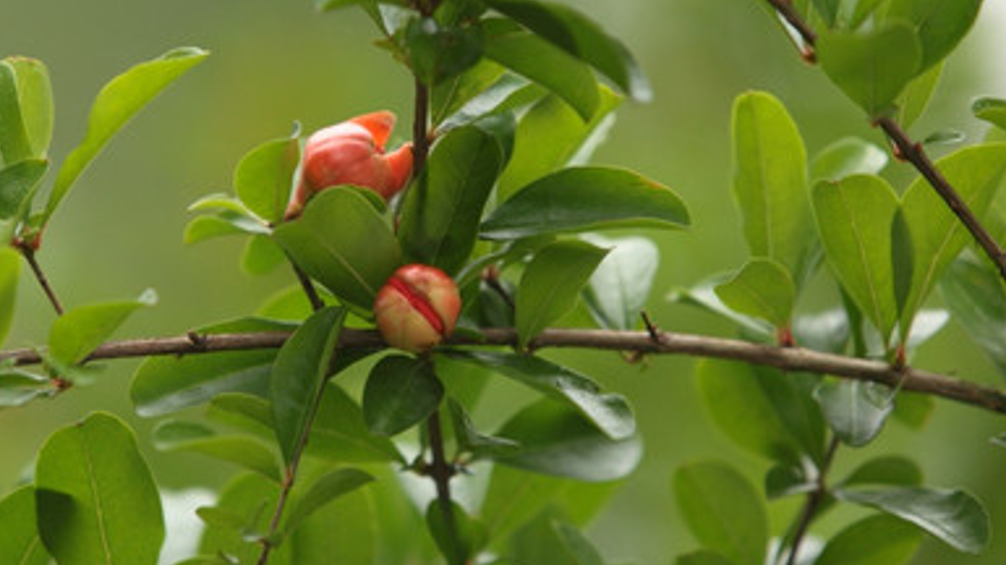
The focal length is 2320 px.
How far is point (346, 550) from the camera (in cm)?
47.7
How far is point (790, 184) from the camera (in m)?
0.474
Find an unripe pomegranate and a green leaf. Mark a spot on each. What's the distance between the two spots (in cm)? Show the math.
Unripe pomegranate: at (351, 160), depth ≈ 42.0 cm
Green leaf: at (100, 519), depth ≈ 43.4 cm
Gap in the image plane ≈ 8.1 cm
Depth gap = 43.4 - 42.0 = 1.4 cm
Total distance = sqrt(gap in the image plane^2 + depth gap^2) = sqrt(8.1^2 + 1.4^2) = 8.2 cm
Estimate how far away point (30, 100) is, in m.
0.440
